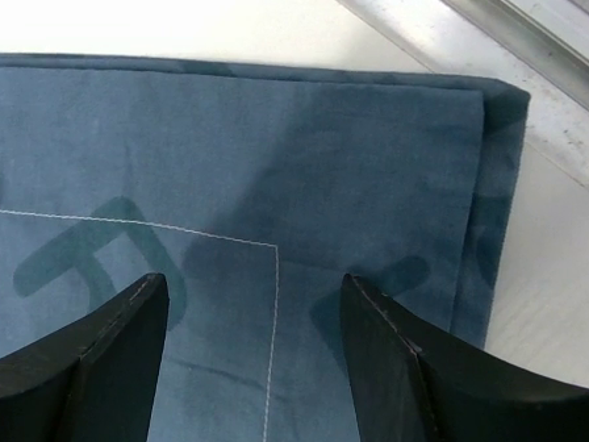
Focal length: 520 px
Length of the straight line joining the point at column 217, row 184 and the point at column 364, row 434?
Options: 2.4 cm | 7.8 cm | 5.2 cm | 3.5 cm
7.8 cm

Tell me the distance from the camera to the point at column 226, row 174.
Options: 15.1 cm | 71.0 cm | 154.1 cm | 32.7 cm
15.1 cm

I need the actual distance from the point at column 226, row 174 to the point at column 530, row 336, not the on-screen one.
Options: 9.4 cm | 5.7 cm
9.4 cm

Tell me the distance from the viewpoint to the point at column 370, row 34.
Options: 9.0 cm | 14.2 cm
14.2 cm

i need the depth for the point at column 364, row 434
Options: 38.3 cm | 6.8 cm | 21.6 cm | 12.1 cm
12.1 cm

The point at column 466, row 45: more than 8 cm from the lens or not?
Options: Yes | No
Yes

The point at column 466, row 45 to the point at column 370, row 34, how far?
2.6 cm

